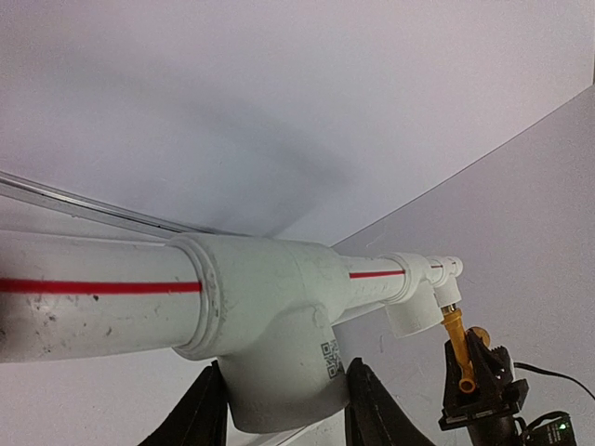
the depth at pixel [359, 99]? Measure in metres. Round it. 0.46
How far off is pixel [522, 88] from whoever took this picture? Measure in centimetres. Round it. 49
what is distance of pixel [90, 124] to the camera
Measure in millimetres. 362
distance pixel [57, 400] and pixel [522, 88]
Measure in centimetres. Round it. 94
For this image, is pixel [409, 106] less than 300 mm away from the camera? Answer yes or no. no
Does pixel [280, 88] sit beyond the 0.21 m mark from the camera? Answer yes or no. yes
